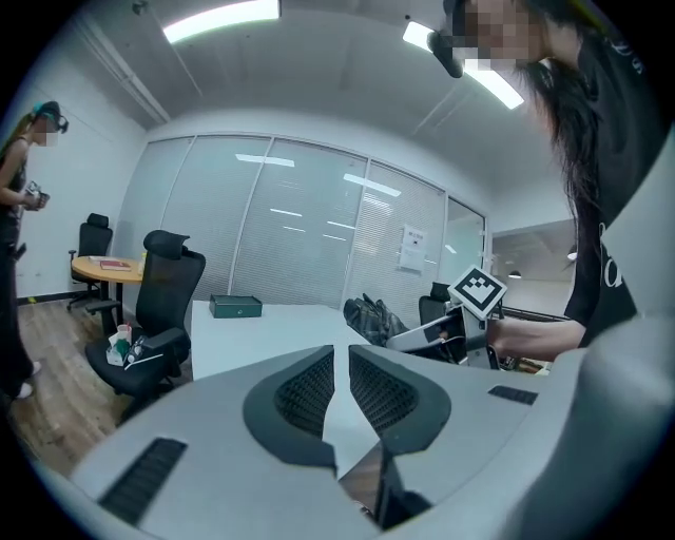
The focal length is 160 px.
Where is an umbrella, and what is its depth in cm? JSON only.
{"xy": [372, 313], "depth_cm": 23.8}
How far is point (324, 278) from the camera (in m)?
1.472
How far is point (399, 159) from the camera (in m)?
1.607
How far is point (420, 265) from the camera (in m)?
1.637
